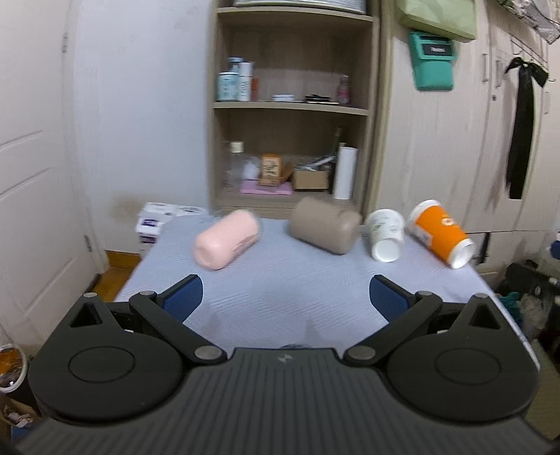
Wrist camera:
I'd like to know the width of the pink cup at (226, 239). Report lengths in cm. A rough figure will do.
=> Best guess: 6 cm.
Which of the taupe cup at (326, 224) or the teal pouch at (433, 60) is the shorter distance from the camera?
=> Closer: the taupe cup
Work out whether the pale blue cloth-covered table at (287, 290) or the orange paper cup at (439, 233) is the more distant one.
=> It would be the orange paper cup.
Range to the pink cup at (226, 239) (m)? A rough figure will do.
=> The pink cup at (226, 239) sits about 0.37 m away.
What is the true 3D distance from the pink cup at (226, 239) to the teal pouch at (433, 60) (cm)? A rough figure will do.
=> About 69 cm.
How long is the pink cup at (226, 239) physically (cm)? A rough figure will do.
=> About 12 cm.
